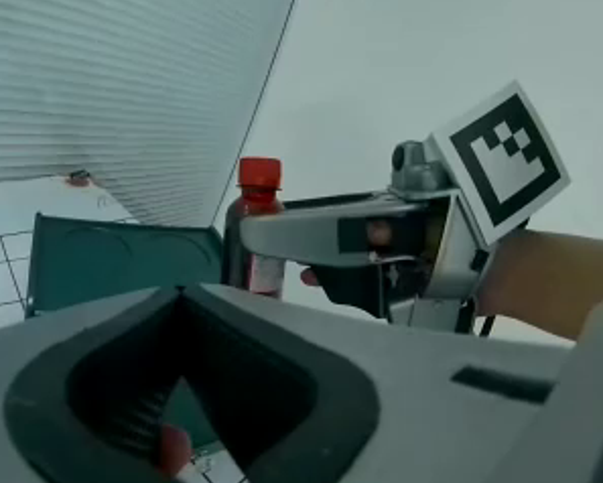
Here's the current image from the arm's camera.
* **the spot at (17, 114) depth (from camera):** 13 inches
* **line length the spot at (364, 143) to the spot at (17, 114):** 35 inches
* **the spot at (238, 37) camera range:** 28 inches
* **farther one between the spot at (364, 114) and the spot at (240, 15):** The spot at (364, 114)
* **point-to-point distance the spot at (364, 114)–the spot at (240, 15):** 18 inches
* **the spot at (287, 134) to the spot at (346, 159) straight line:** 8 inches
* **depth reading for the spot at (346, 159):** 37 inches
